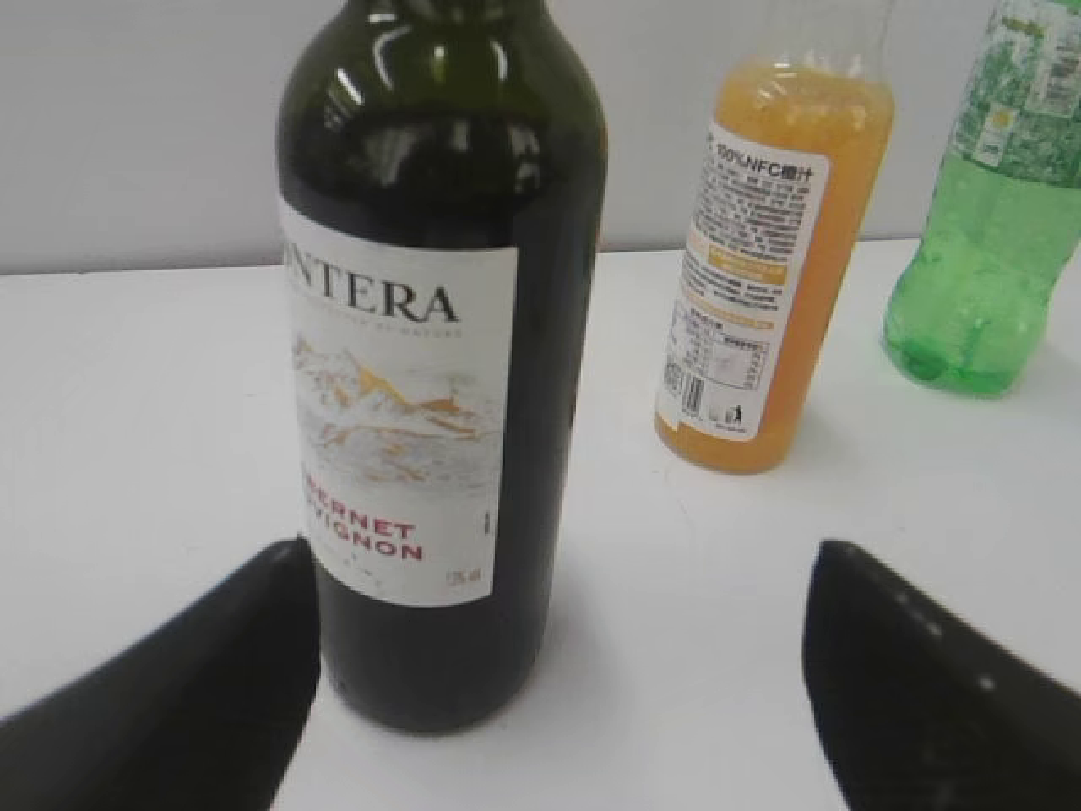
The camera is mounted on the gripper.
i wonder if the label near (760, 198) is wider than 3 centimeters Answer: yep
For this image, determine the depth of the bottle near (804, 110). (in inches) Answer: It's roughly 9.9 inches from the lens.
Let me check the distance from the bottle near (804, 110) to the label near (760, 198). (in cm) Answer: Estimated: 2.9 centimeters.
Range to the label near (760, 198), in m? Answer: The camera is 0.268 meters from the label near (760, 198).
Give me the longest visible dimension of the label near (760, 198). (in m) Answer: It's about 0.107 meters long.
